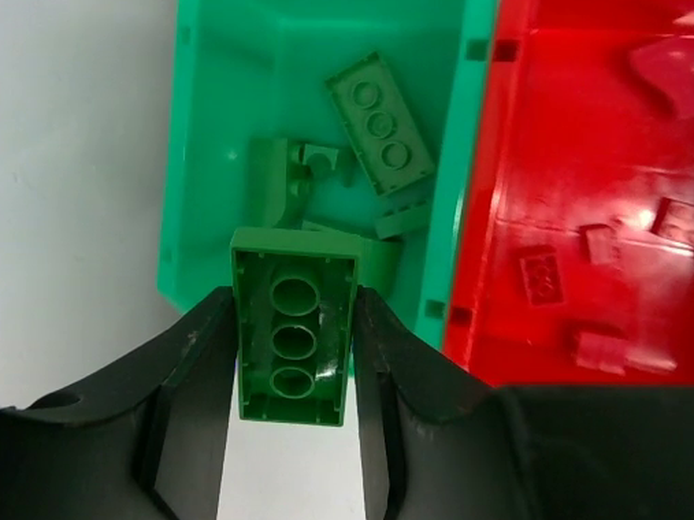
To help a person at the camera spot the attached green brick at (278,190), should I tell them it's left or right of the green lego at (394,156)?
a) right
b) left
b

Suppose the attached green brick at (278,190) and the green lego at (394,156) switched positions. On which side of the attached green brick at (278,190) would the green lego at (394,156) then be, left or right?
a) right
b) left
b

